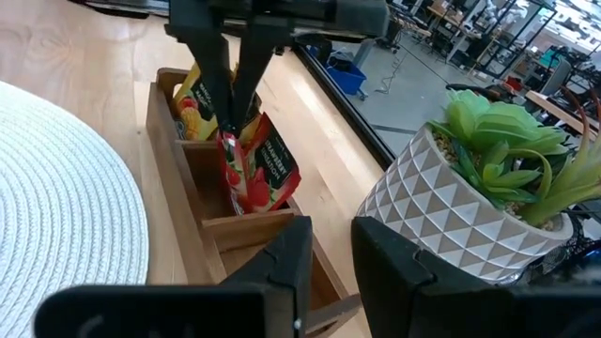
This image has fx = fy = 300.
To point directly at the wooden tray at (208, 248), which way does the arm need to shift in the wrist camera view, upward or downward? down
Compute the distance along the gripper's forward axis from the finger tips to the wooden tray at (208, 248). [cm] 4.8 cm
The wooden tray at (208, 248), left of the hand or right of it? left
